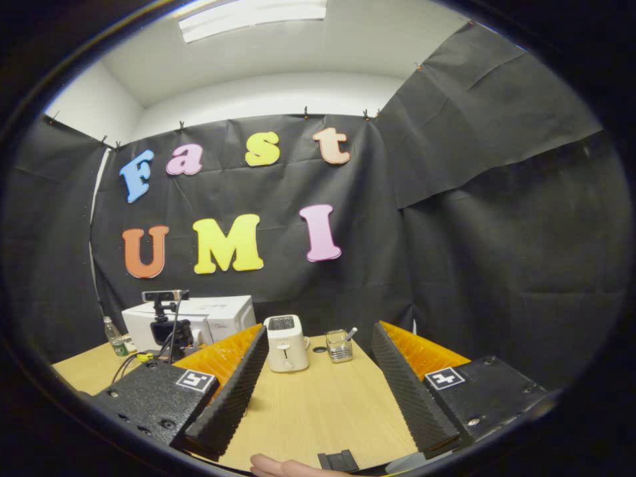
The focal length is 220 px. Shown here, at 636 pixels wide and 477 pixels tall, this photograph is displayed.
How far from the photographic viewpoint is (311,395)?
40.8 cm

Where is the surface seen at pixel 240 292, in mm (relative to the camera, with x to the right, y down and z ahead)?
(-380, 299, 953)

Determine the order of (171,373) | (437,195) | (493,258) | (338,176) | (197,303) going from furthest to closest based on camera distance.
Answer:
(338,176) > (437,195) > (197,303) > (493,258) > (171,373)

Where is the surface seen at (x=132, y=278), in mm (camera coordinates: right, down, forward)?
(-1052, 251, 839)

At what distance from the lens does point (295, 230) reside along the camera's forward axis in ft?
3.421

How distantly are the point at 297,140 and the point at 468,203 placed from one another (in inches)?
38.98

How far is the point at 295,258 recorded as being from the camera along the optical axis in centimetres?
101.5

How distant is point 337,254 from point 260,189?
56.0 cm

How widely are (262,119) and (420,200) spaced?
109.9 centimetres

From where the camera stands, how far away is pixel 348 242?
105.6 centimetres

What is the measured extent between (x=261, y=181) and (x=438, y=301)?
1.111 meters

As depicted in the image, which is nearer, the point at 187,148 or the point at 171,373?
the point at 171,373

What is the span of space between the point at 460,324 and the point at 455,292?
158mm

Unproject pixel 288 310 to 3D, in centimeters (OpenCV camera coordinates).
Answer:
(-14.1, 39.4, 96.2)

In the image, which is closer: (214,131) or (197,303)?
(197,303)

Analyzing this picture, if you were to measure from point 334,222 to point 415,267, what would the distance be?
489 mm

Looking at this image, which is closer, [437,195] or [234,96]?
[437,195]

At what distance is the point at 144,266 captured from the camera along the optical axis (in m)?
0.868

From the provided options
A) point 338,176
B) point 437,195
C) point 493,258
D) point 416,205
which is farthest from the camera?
point 338,176

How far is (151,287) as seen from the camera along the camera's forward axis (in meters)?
0.860

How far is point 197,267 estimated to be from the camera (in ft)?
3.086

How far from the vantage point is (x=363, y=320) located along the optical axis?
3.221 feet

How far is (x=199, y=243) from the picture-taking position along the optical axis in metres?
0.962
